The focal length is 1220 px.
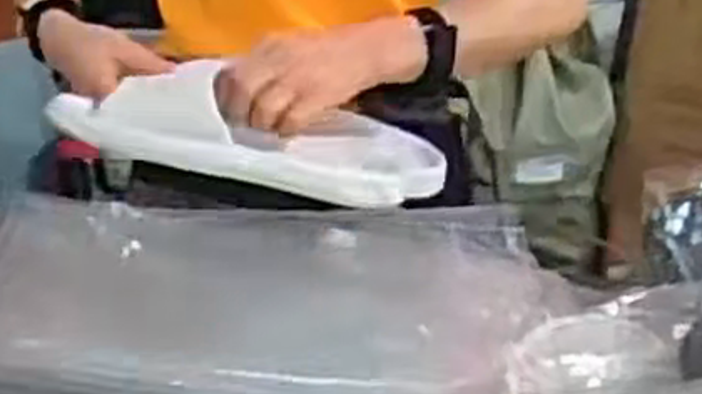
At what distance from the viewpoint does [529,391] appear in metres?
0.760

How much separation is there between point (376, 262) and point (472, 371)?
17.8 cm

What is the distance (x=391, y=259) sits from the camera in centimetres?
102.8

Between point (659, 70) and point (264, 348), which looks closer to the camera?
point (264, 348)

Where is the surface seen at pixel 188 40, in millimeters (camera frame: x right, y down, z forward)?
(-143, -137, 1064)

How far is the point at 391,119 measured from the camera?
0.960 meters

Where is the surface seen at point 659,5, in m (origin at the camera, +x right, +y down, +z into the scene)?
(0.484, -0.301, 2.007)

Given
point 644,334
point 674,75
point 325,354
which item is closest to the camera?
point 644,334

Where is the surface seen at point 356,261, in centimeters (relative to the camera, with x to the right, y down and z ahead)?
(0.4, 5.4, 102.3)

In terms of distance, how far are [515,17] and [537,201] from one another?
3.235 feet

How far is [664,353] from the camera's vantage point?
0.788 metres

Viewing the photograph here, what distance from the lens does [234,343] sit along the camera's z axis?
0.893 meters

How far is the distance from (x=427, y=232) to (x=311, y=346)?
20.1 cm

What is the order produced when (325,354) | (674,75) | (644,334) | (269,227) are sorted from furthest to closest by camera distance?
(674,75) > (269,227) > (325,354) > (644,334)

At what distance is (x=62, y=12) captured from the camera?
3.327 ft

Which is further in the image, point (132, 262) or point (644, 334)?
point (132, 262)

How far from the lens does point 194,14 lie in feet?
3.475

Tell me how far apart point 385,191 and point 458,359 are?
13.5cm

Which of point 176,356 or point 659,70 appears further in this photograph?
point 659,70

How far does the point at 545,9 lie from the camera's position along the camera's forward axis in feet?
3.510

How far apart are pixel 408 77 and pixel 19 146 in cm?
87.8

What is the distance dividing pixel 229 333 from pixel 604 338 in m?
0.280

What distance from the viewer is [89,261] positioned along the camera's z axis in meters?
0.943
